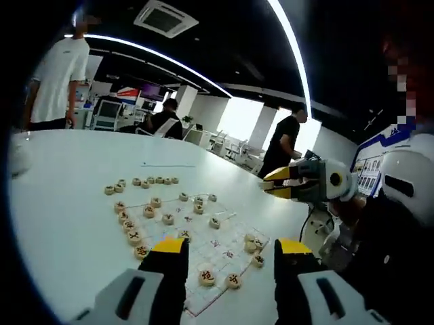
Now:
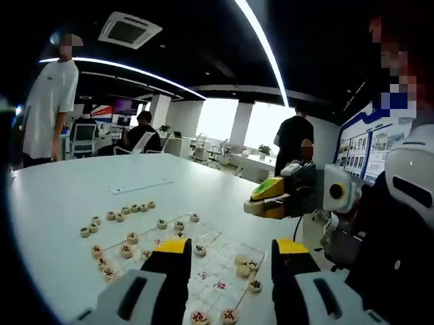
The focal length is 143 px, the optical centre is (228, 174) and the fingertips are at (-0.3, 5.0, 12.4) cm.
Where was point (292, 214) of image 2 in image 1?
[298, 197]
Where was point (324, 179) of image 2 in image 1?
[325, 170]
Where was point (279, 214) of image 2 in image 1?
[286, 194]
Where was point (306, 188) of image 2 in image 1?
[311, 180]
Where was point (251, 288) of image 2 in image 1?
[255, 261]
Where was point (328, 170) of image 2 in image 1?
[329, 162]
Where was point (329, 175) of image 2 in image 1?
[329, 166]
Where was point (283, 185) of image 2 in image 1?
[289, 172]
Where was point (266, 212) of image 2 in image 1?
[275, 190]
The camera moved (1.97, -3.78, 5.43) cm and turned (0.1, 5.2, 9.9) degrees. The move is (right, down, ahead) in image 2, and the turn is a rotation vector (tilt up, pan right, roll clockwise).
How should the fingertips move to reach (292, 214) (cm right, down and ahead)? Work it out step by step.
Match in image 1: (298, 197)
Lens distortion: too large to triangulate
Estimated depth ≈ 17.9 cm
Right of the camera ≈ 9.0 cm
Down from the camera ≈ 5.5 cm
From the fingertips = (right, down, depth) - fingertips = (9.0, 5.5, 17.9) - (-0.3, 5.0, 12.4) = (9.3, 0.5, 5.5) cm
Is that point where the fingertips would close? no
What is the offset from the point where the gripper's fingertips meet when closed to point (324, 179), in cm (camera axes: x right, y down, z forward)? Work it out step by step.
Match in image 1: (325, 170)
Lens distortion: too large to triangulate
Estimated depth ≈ 17.3 cm
Right of the camera ≈ 13.9 cm
Down from the camera ≈ 0.6 cm
From the fingertips = (right, down, depth) - fingertips = (13.9, 0.6, 17.3) - (-0.3, 5.0, 12.4) = (14.2, -4.4, 4.9) cm
Is that point where the fingertips would close? no
